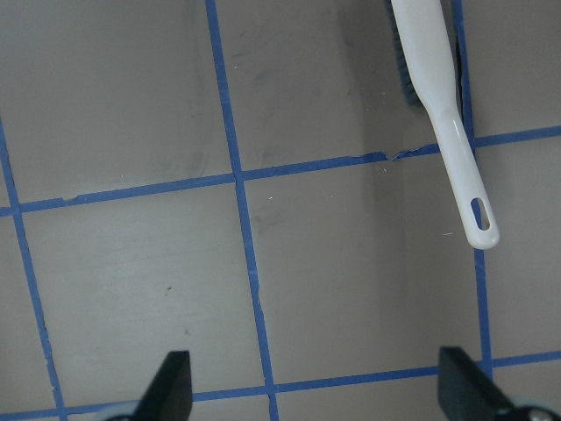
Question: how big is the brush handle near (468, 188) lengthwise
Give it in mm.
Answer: approximately 121 mm

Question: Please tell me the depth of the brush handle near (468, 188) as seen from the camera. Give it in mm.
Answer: approximately 336 mm

